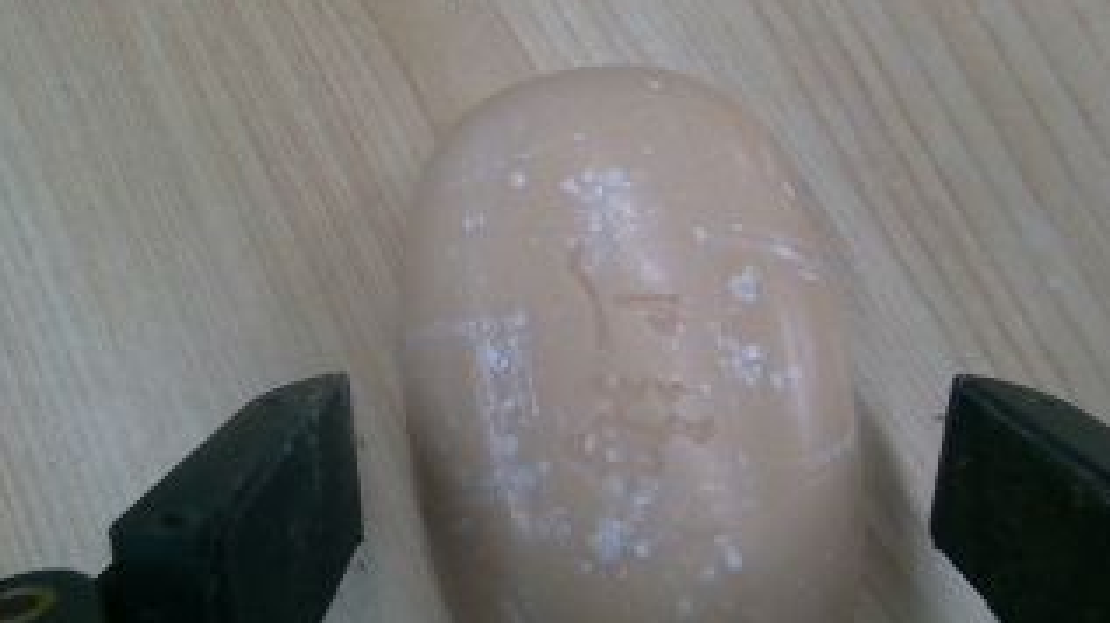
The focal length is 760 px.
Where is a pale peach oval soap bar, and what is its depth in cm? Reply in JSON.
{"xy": [632, 418], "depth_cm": 8.9}
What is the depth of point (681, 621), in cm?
8.6
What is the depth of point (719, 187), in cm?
9.6
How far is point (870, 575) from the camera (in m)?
0.111
